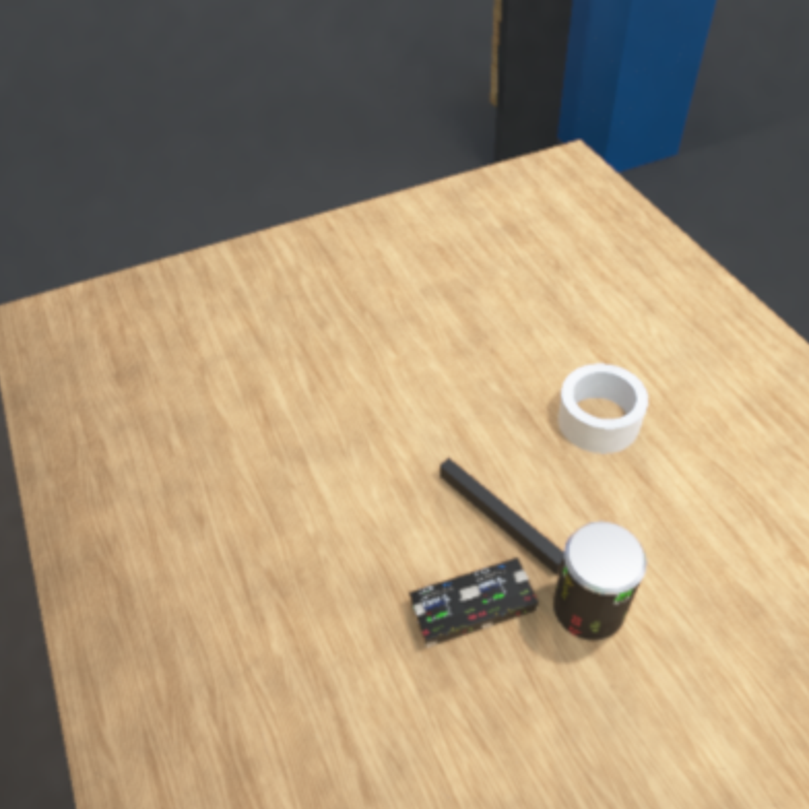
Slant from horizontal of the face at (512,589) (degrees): 0°
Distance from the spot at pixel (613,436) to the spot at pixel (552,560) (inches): 7 in
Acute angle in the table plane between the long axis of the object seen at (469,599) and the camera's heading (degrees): 77°
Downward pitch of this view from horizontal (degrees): 49°
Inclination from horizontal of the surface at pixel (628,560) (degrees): 0°
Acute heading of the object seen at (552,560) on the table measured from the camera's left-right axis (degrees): 48°
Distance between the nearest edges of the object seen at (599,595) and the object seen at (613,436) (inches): 6 in
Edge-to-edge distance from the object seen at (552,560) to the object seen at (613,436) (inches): 5 in
